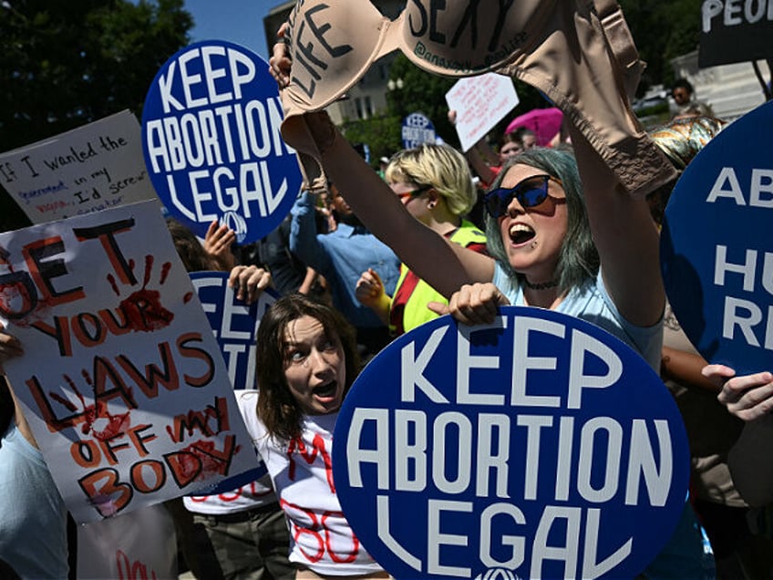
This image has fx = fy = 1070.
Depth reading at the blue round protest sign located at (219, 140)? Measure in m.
Around 2.43 meters
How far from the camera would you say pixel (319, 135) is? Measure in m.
Around 1.89 meters
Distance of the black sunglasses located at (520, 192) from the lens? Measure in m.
Around 1.83 meters
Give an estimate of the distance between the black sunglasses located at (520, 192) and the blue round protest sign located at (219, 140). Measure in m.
Around 0.87 meters
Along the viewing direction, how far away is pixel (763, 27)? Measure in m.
Around 2.60 meters
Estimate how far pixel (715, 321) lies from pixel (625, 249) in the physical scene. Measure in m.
Around 0.19 meters
